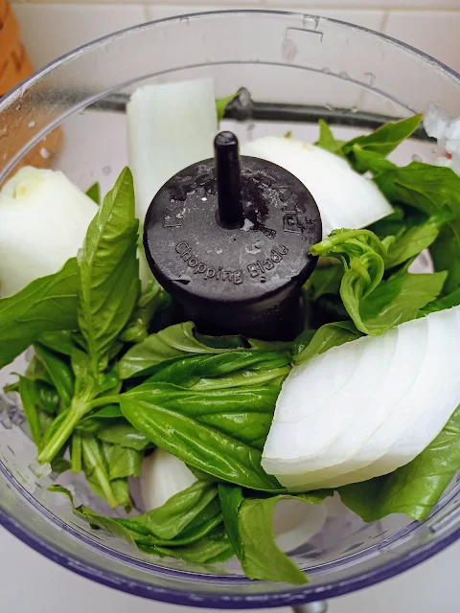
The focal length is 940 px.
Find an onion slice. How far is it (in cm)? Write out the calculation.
Pixel: (325, 182)
Edges: (256, 140), (380, 218)
Size in the image = √((380 - 256)² + (218 - 140)²) = 146 px
Physical size ≈ 4.2 cm
Depth = focal length · physical size / size in the image = 940 · 4.2 / 146 = 27.0 cm
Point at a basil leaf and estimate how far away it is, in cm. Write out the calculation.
Pixel: (109, 271)
Edges: (96, 371), (126, 168)
Size in the image = √((126 - 96)² + (371 - 168)²) = 205 px
Physical size ≈ 5.5 cm
Depth = focal length · physical size / size in the image = 940 · 5.5 / 205 = 25.2 cm
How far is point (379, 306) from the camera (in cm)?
24.9
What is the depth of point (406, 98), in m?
0.305
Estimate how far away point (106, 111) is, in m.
0.322
